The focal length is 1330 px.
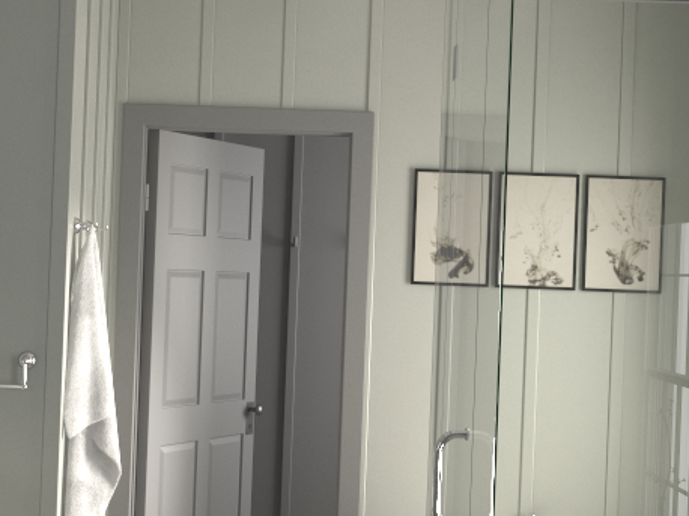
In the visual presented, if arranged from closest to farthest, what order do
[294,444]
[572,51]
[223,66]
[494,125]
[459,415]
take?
[572,51] → [494,125] → [459,415] → [223,66] → [294,444]

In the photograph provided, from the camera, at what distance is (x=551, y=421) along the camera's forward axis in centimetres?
247

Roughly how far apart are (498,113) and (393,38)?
2.84 meters

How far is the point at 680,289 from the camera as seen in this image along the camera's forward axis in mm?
2480

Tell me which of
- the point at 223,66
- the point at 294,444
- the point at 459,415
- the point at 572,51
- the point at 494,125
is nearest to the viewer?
the point at 572,51

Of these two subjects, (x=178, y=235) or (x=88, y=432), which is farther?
(x=178, y=235)

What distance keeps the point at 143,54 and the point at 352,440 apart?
1.76 m

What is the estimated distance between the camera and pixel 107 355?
4.46 m

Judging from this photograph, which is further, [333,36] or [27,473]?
[333,36]

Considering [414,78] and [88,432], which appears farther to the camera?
[414,78]

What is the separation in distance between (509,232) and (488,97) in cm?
39

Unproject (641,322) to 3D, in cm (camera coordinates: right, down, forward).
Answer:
(54, 12, 248)

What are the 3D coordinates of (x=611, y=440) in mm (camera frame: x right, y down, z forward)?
(487, 334, 2472)

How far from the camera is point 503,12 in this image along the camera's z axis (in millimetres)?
2575

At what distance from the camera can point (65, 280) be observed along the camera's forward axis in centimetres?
428

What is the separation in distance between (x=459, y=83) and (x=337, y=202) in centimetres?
341

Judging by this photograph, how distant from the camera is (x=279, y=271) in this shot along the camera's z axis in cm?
664

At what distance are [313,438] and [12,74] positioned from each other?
293cm

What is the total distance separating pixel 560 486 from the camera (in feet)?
8.09

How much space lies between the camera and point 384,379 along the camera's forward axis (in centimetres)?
534

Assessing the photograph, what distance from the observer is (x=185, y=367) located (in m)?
5.57

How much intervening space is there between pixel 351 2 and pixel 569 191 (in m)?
3.04

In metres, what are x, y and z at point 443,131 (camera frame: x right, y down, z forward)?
(0.26, -0.34, 3.62)
